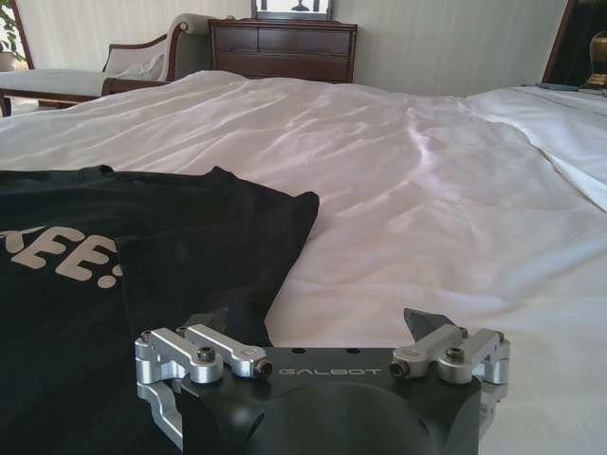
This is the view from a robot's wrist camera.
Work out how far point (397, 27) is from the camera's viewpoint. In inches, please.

121.5 inches

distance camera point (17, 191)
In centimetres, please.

45.0 centimetres

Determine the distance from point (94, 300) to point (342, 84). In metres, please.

1.416 metres

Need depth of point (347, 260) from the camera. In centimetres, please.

37.7 centimetres

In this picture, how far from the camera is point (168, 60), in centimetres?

280.0 centimetres

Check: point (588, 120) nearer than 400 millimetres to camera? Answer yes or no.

no

